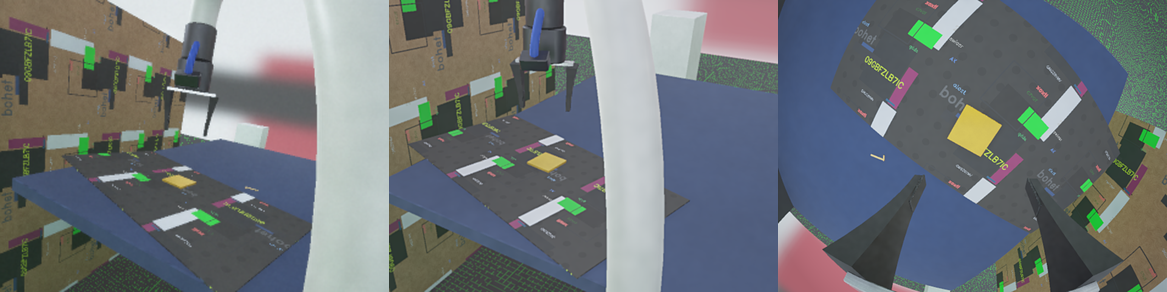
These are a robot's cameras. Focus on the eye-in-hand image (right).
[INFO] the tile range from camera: 224 mm
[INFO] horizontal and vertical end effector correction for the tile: left 5 mm, then up 10 mm
